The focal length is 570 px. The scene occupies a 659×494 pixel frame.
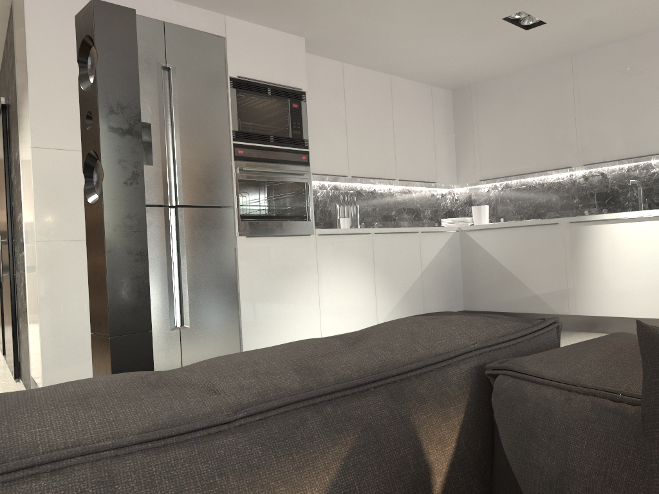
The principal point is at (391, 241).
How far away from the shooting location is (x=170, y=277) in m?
3.56

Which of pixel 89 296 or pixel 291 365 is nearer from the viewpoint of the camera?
pixel 291 365

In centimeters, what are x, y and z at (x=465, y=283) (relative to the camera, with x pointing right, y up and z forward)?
(74, -43, 569)

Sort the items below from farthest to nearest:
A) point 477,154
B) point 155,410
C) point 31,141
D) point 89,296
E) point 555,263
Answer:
1. point 477,154
2. point 555,263
3. point 31,141
4. point 89,296
5. point 155,410

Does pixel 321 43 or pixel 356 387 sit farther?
pixel 321 43

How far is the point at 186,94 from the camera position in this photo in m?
3.70

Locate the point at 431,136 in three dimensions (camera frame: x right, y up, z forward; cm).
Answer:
(41, 110, 589)

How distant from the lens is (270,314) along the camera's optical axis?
4.08m

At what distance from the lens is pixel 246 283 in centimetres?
395

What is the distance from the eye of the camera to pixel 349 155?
16.6 feet

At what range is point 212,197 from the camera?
3.80 metres

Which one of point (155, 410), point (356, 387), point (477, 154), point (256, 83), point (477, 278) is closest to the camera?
point (155, 410)

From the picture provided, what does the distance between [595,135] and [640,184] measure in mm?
582

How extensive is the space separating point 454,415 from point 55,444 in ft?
1.30

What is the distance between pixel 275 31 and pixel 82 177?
71.2 inches

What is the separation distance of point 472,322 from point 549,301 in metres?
4.45

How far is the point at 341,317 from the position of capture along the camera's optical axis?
14.9ft

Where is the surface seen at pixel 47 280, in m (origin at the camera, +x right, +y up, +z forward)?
(-1.87, -0.21, 3.07)

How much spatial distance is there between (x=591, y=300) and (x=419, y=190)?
2247 millimetres

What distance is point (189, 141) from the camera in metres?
3.70

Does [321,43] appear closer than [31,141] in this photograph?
No

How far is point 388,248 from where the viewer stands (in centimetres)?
498

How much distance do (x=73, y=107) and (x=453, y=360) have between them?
3.26 meters
